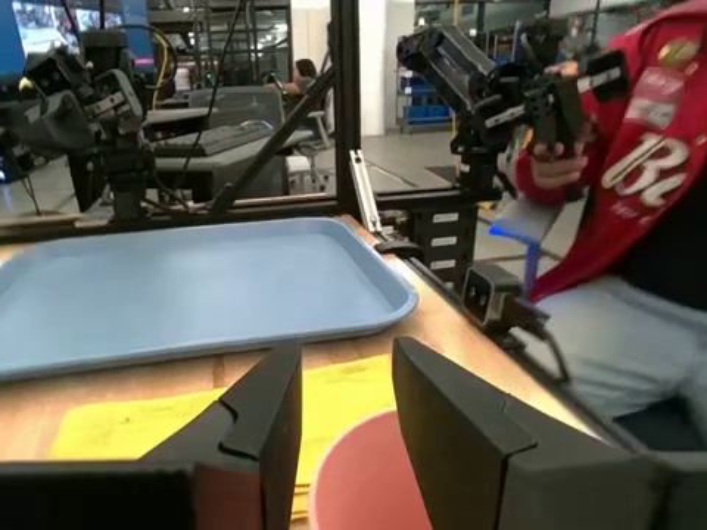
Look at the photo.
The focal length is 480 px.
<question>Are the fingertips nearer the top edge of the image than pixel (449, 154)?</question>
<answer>no</answer>
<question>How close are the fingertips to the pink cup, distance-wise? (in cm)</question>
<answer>8.1 cm</answer>
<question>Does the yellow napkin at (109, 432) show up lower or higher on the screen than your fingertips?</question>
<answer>lower</answer>
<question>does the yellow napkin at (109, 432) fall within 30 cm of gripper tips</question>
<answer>yes</answer>
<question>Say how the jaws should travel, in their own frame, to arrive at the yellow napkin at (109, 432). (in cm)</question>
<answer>13.0 cm to the left, then 14.3 cm down, then 15.0 cm forward</answer>
